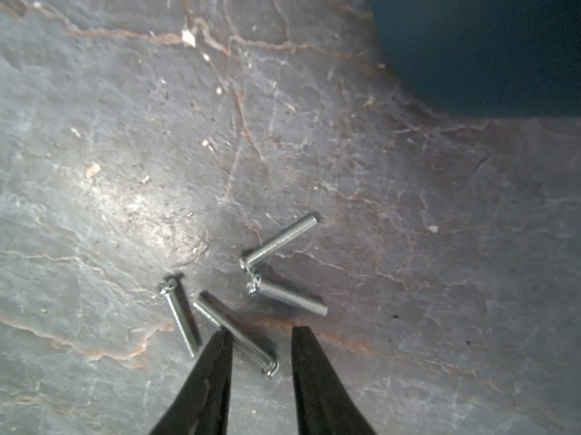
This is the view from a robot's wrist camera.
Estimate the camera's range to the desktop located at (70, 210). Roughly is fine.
About 8 cm from the camera.
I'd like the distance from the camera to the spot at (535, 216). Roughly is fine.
11 cm from the camera.
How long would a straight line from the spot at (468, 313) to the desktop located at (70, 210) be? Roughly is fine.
Estimated: 17 cm.
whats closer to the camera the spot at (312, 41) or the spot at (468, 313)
That's the spot at (312, 41).
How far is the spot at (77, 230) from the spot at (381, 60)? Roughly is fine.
Estimated: 13 cm.
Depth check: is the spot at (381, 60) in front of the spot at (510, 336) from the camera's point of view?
yes
